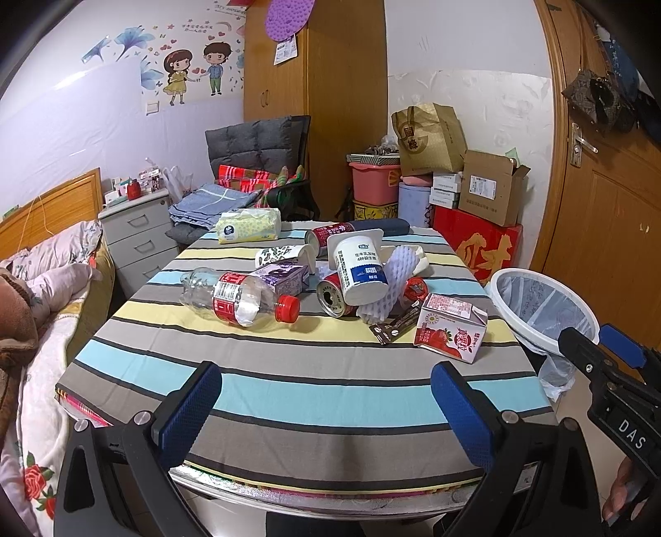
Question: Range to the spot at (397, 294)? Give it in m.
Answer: Approximately 0.287 m.

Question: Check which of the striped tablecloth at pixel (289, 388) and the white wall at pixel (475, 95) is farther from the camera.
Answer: The white wall.

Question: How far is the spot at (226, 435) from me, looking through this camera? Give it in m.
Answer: Approximately 0.167 m.

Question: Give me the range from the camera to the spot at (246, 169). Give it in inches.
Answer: Approximately 36.8 in.

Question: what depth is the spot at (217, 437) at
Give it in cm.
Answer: Approximately 16.5 cm.

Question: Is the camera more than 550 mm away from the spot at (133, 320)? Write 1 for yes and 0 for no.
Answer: 0

